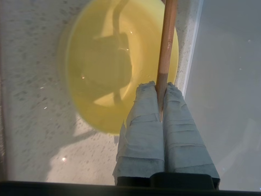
Guess how far pixel (2,42) is from the lens. Answer: 13.3 cm.
Find the distance between pixel (140,33) and the camera. Answer: 18.1 cm.
How far is pixel (57,28) located from pixel (65,48)? Answer: 1.7 cm.
Quick one: depth of pixel (9,126)? Answer: 15.0 cm.
